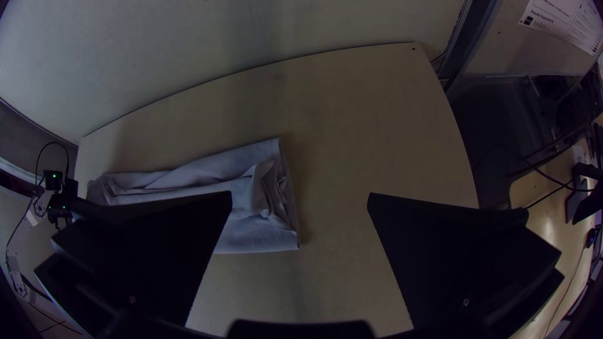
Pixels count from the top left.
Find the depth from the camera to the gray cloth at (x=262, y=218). Close to 318 mm.
